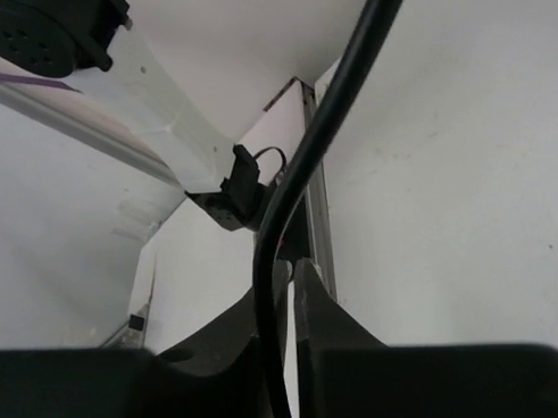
Estimate how far from the lens point (539,97) is. Report lengths in millimetres.
Answer: 366 millimeters.
Estimate how far from the lens point (341,291) is. Report lengths in millimetres.
Answer: 472 millimeters.
Estimate how far from the lens point (51,200) is. Report lengths in millimetres.
Answer: 1058 millimeters.
Estimate how far from the lens point (97,63) is. Report lengths in millimetres.
Answer: 361 millimeters.
Estimate how far from the lens point (199,225) is. Report lengths in millimetres.
Answer: 891 millimeters.
Estimate how far from the lens point (117,337) is. Report lengths in millimetres.
Answer: 934 millimeters.
Camera-to-point (139,226) range? Report lengths in millimetres.
Answer: 1138 millimeters.
From point (139,226), how far is point (199,225)? Report lengths in millimetres.
Answer: 313 millimeters.
